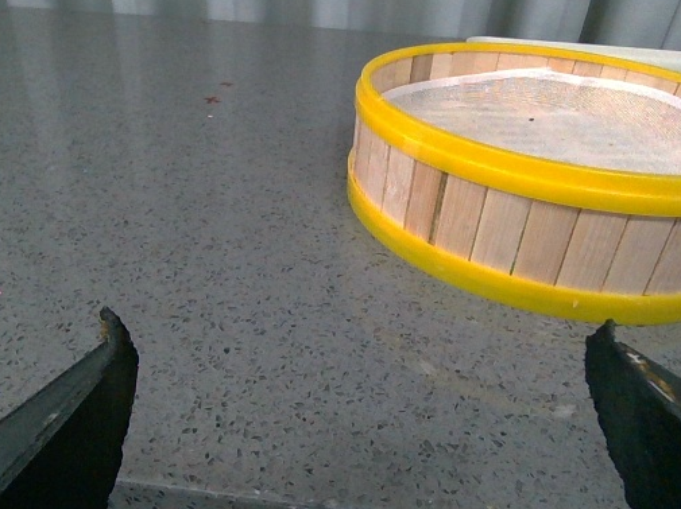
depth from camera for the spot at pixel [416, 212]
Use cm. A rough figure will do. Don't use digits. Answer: Twenty-five centimetres
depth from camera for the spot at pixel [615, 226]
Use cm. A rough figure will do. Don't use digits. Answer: Twenty-one centimetres
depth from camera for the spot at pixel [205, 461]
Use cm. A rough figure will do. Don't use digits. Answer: Sixteen centimetres
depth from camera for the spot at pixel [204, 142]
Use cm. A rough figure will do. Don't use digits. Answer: Thirty-seven centimetres
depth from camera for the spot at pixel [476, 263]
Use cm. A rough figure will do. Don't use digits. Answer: Twenty-four centimetres
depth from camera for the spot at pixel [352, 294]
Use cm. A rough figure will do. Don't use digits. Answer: Twenty-four centimetres
